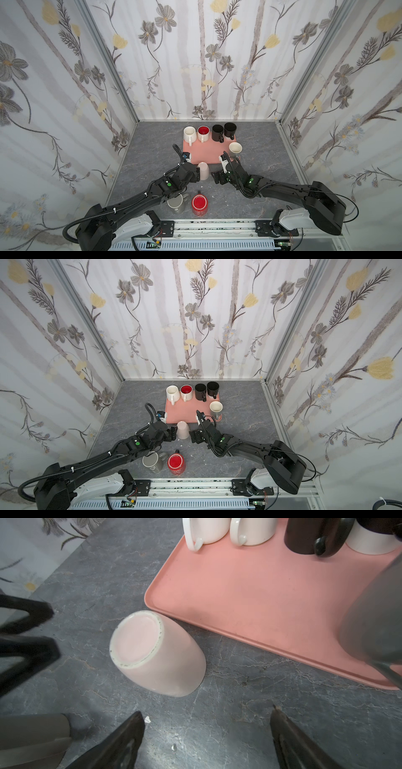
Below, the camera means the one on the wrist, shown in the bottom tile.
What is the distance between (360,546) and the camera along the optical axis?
0.212m

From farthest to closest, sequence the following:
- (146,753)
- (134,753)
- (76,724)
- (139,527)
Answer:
(139,527) > (76,724) > (146,753) > (134,753)

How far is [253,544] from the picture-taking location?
0.269m

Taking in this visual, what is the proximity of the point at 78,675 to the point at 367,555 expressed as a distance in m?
0.506

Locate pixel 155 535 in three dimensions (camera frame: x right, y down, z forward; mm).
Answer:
(-137, -258, 377)

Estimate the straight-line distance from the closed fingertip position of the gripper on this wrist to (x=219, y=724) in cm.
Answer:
9.6

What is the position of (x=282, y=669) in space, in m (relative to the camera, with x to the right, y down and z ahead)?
(0.098, 0.037, 0.184)

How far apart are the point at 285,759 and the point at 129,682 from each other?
0.221 metres

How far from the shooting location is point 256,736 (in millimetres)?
162

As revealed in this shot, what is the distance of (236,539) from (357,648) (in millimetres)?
219

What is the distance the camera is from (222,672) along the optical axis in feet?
0.650

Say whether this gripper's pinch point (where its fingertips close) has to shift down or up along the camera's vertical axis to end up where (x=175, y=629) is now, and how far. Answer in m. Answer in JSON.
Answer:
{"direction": "up", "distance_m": 0.058}

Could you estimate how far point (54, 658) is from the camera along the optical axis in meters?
0.097

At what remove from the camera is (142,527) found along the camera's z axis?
409mm

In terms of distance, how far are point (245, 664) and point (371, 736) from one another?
13.7 centimetres

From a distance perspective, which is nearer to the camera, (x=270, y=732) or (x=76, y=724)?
(x=270, y=732)

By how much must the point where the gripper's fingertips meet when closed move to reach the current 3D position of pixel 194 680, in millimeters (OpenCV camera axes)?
(-14, -2, 82)

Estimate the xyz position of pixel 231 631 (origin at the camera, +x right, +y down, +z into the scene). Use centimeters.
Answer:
(3.8, -0.9, 21.6)

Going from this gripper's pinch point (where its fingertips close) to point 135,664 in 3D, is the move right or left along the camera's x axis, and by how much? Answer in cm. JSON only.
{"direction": "left", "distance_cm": 5.6}

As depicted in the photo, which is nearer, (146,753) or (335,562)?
(146,753)

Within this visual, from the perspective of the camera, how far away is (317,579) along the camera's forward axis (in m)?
0.217

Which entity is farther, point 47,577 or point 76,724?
point 47,577

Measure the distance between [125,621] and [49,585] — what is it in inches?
18.36

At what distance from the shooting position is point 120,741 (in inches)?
2.65

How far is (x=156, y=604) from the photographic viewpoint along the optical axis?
10.71 inches

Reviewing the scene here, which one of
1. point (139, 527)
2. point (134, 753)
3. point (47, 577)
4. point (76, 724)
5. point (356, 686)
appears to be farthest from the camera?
point (47, 577)

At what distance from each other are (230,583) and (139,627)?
7.12 inches
